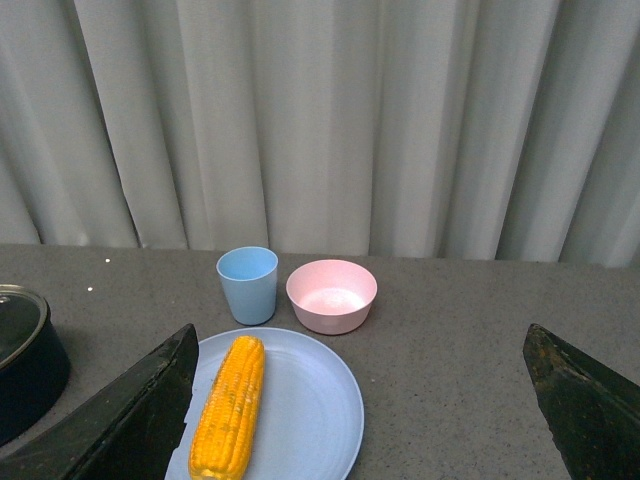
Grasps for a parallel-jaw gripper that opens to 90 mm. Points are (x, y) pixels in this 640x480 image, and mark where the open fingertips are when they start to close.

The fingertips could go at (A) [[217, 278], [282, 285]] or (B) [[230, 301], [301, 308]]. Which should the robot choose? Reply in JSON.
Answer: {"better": "A", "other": "finger_hits_object"}

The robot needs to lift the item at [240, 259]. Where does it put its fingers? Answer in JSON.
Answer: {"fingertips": [[214, 286], [284, 277]]}

